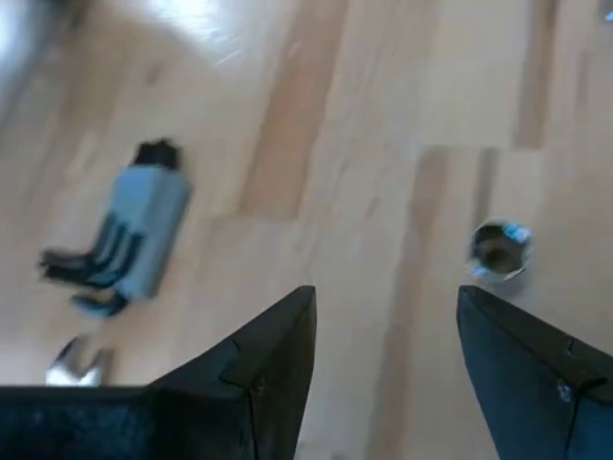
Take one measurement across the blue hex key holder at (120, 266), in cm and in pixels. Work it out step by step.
True span ≈ 7.8 cm
Opposite edges: (72, 301), (185, 177)
Span in pixels = sqrt((185 - 72)^2 + (301 - 177)^2) = 168 px
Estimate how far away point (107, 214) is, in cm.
18.8
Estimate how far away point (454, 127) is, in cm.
15.3
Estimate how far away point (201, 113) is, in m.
0.20
